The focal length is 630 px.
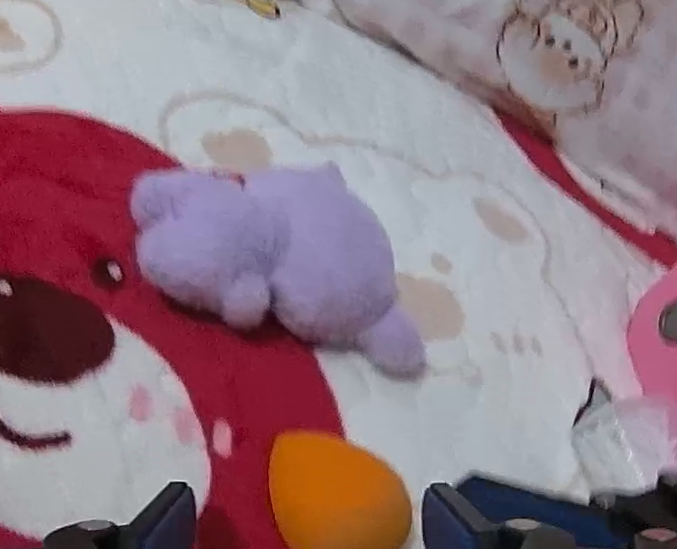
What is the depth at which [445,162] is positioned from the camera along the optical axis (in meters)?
0.358

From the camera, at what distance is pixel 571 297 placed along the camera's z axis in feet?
1.106

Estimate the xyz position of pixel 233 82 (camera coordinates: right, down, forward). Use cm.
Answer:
(-5.3, -10.0, 31.1)

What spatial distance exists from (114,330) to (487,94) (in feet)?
1.085

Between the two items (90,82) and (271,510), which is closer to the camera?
(271,510)

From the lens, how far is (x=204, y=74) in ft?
0.997

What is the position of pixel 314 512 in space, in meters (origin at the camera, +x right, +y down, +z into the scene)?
(-0.006, 0.067, 0.167)

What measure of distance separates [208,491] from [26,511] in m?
0.056

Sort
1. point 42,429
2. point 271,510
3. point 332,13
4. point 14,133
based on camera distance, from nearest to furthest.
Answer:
point 42,429 < point 271,510 < point 14,133 < point 332,13

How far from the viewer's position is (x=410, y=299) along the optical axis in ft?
0.912

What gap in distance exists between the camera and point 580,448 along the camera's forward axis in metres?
0.268

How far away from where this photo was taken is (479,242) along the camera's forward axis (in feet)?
1.072

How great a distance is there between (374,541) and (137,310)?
4.27 inches

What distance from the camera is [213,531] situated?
0.560 ft

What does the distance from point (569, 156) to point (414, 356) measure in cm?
28.6

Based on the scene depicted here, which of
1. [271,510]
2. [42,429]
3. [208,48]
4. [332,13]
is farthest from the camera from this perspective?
[332,13]

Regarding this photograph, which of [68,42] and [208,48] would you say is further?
[208,48]

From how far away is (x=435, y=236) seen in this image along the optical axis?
12.30 inches

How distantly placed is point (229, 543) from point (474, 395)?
13.0cm

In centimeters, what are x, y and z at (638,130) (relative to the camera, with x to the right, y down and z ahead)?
(22.8, -11.4, 43.1)

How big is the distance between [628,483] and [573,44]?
30.3 cm

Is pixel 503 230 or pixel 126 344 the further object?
pixel 503 230

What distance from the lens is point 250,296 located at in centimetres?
20.4
